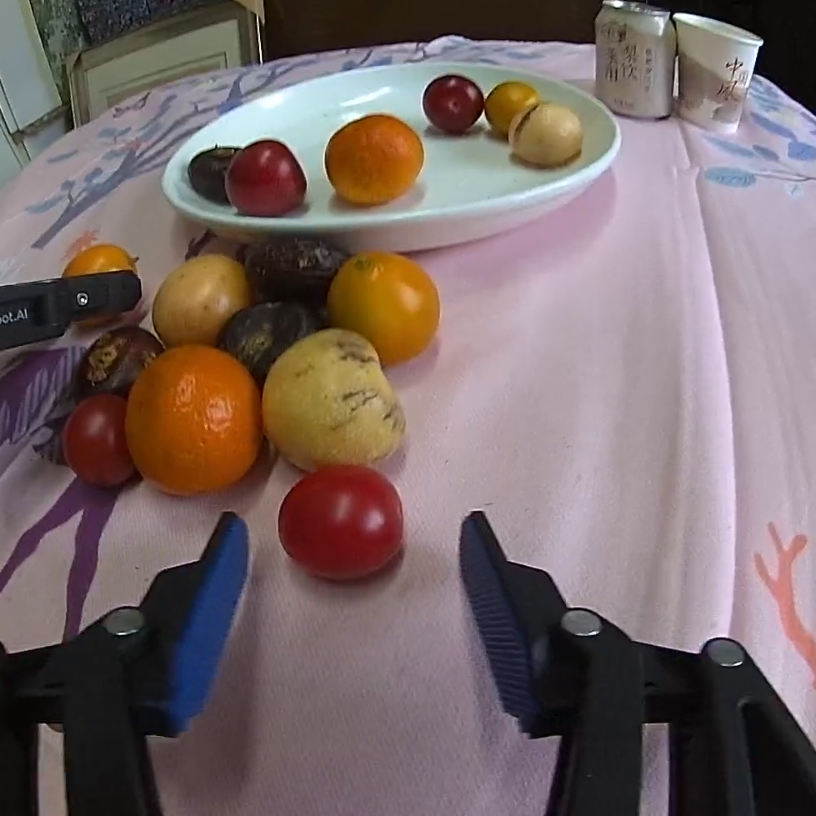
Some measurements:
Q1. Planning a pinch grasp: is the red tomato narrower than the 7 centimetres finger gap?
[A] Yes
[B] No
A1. [A]

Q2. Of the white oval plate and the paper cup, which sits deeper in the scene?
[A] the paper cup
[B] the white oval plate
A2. [A]

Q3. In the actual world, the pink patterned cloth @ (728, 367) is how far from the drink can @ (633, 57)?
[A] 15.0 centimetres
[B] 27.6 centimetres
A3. [B]

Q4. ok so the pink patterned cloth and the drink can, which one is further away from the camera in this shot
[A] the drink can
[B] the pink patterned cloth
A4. [A]

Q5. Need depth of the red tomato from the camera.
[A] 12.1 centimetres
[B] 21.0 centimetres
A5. [A]

